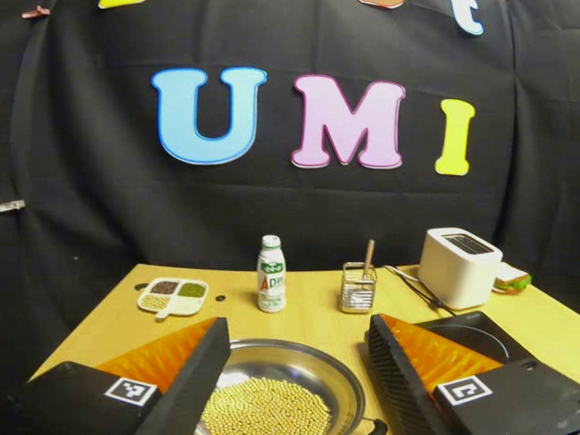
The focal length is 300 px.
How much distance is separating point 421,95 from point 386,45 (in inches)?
9.05

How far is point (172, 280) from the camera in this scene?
74.1cm

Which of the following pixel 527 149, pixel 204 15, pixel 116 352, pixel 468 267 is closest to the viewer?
pixel 116 352

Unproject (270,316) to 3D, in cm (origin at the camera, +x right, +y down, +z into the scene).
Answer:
(-4.6, 26.4, 66.1)

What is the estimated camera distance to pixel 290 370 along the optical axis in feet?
1.494

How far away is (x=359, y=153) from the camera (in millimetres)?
899

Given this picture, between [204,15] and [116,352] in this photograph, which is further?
[204,15]

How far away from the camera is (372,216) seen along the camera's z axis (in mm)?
950

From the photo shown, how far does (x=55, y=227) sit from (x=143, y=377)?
0.962m

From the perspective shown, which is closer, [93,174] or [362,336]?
[362,336]

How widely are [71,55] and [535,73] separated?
1794 mm

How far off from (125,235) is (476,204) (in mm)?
1267

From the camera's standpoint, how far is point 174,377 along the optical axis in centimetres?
9.8

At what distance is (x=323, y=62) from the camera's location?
79.7 centimetres

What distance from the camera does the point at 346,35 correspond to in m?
0.772

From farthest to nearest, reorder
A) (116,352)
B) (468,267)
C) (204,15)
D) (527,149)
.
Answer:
1. (527,149)
2. (204,15)
3. (468,267)
4. (116,352)

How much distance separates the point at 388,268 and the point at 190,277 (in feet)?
1.974

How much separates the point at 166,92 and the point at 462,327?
3.318 feet

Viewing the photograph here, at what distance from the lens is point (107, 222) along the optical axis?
811 millimetres

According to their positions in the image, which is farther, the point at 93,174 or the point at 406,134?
the point at 406,134

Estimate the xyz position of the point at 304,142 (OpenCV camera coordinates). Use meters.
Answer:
(0.044, -0.254, 0.864)

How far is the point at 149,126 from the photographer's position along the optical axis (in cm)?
76.8

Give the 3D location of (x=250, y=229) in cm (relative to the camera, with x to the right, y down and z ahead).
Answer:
(-12.3, 4.5, 91.1)
